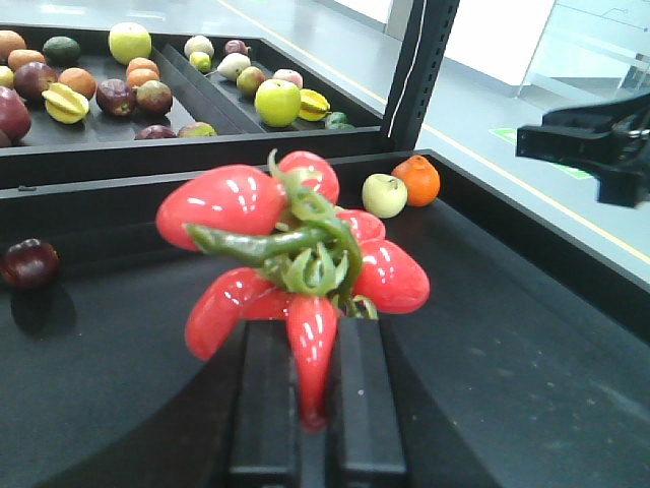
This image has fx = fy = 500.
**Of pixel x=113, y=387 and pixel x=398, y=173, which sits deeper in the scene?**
pixel x=398, y=173

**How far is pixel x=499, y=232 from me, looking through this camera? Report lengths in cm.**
92.8

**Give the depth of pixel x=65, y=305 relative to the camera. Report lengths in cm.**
61.0

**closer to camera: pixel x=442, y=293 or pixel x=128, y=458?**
pixel x=128, y=458

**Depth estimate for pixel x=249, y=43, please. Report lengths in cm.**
159.6

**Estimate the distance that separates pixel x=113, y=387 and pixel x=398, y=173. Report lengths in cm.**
63.1

